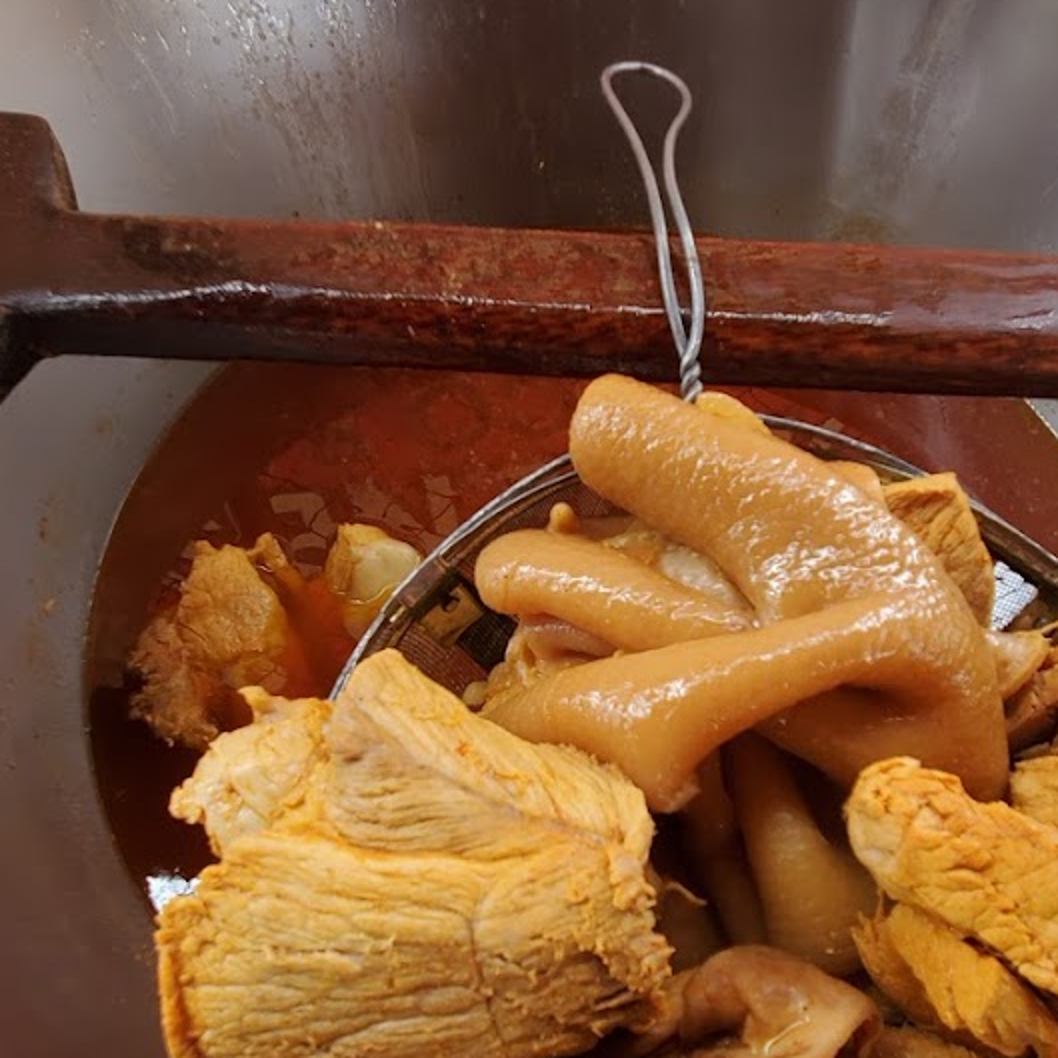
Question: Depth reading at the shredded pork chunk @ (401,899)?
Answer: Its depth is about 37.5 centimeters.

